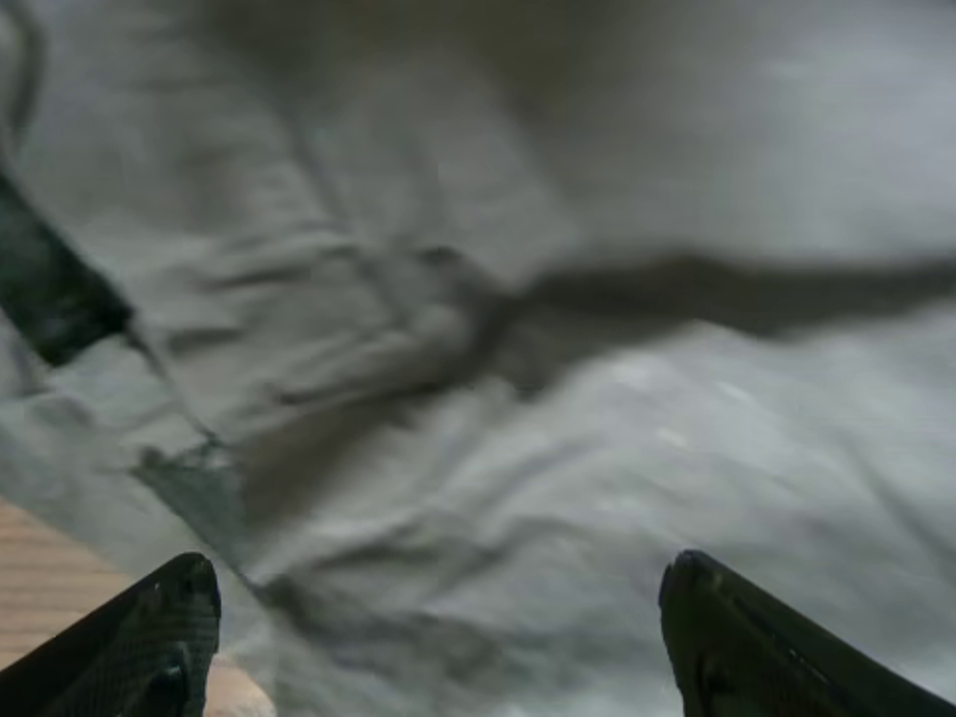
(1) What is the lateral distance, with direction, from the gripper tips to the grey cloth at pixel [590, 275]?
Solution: Right 1.4 inches.
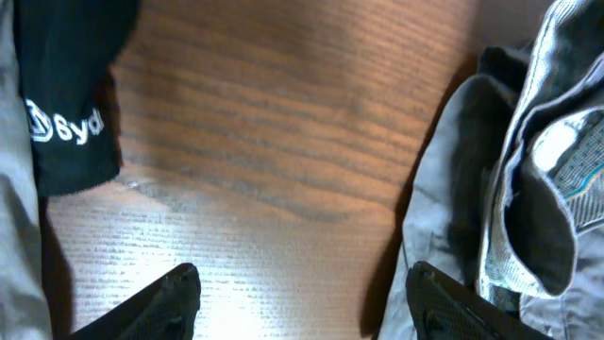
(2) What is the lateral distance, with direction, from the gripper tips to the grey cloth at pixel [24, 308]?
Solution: Left 4.5 inches.
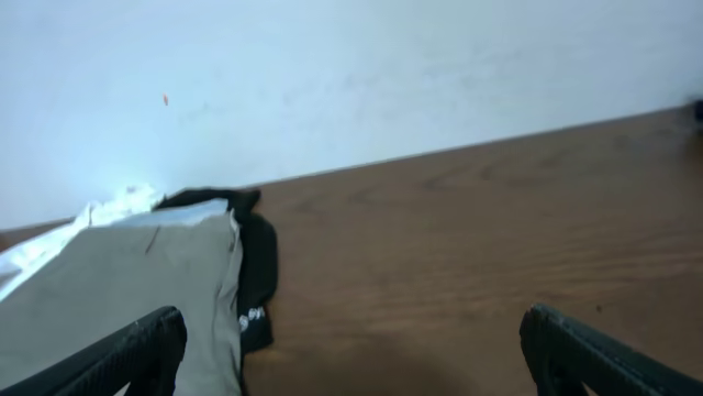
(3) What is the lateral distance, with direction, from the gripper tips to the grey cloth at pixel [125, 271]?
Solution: Left 10.3 inches.
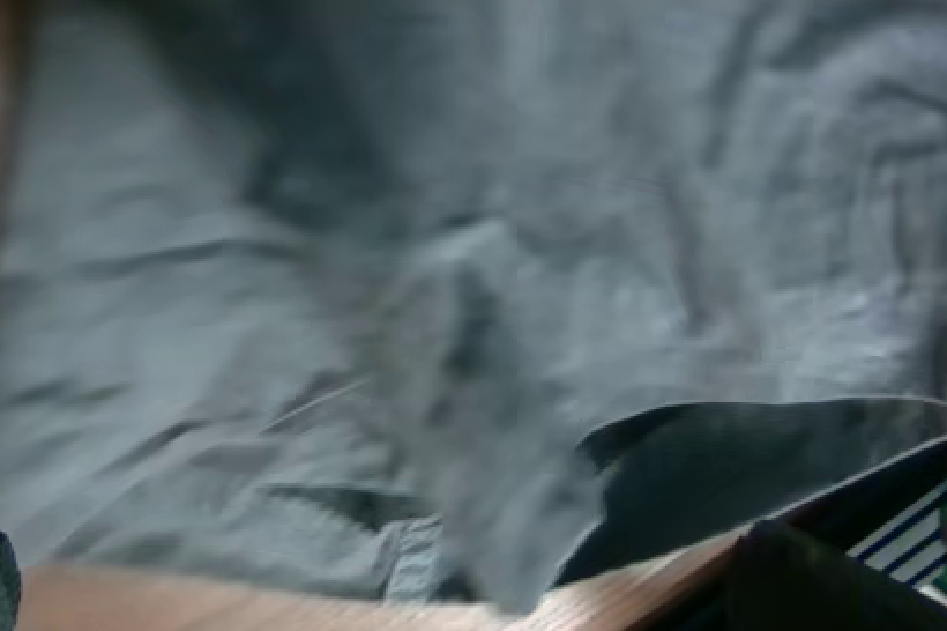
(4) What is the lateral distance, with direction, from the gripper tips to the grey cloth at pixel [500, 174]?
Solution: Right 1.1 inches.
